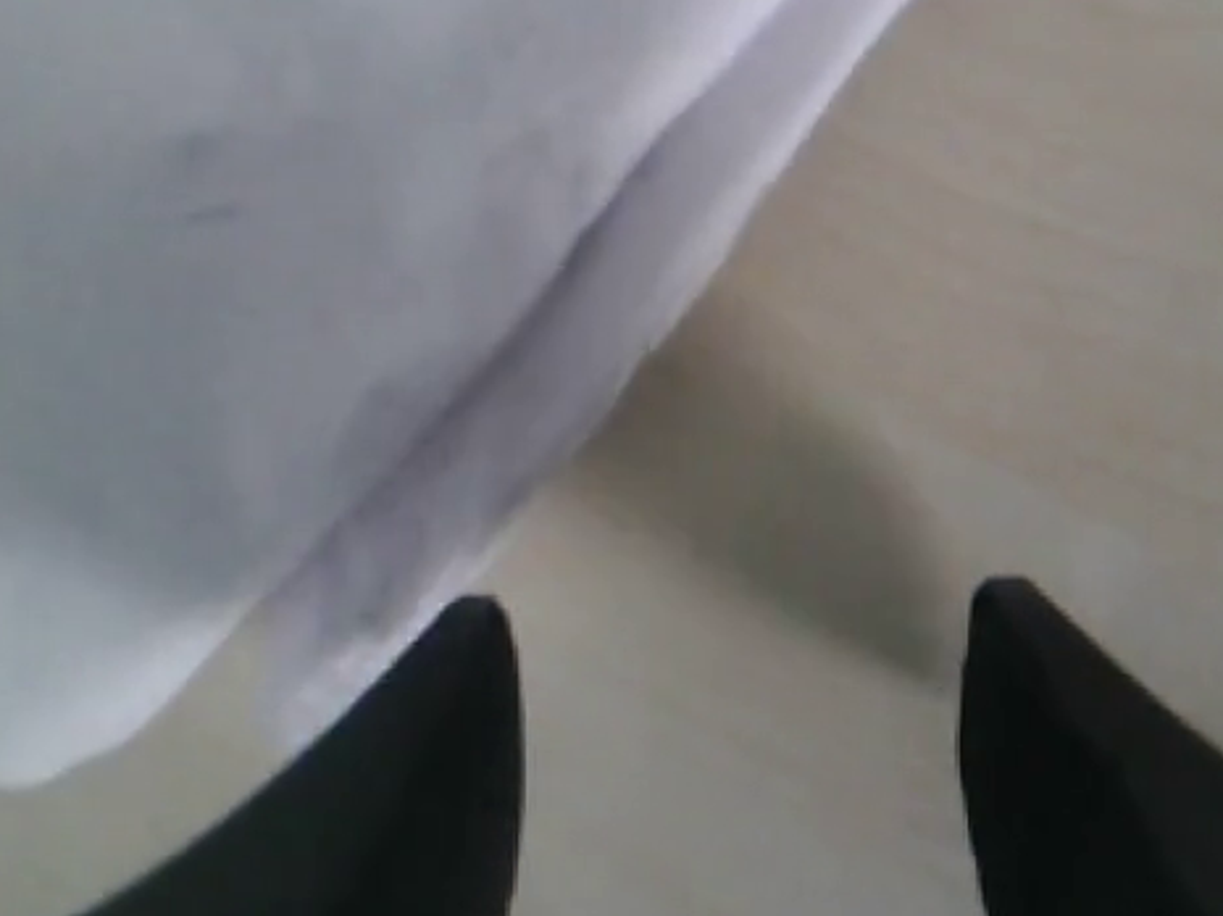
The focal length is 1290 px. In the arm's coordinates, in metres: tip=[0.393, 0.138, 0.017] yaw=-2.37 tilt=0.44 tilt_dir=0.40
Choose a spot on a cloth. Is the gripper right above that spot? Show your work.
Cloth: at (345, 101)
Where the gripper would land: (812, 628)
Error right in the picture ≈ -0.057 m
Error up in the picture ≈ 0.052 m
Picture right, in the arm's axes = (cos(yaw), sin(yaw)) = (cos(-2.37), sin(-2.37)) = (-0.717, -0.697)
Picture up, in the arm's axes = (-sin(yaw), cos(yaw)) = (0.697, -0.717)
Move = error right · picture right + error up · picture up = -0.057 · (-0.717, -0.697) + 0.052 · (0.697, -0.717) = (0.077, 0.002) m
New position = tip + move = (0.393, 0.138) + (0.077, 0.002) = (0.470, 0.140) m
Length of the move = √(0.077² + 0.002²) = 0.077 m
Lined up (within 0.02 m)? 0.077 ≥ 0.02, so no
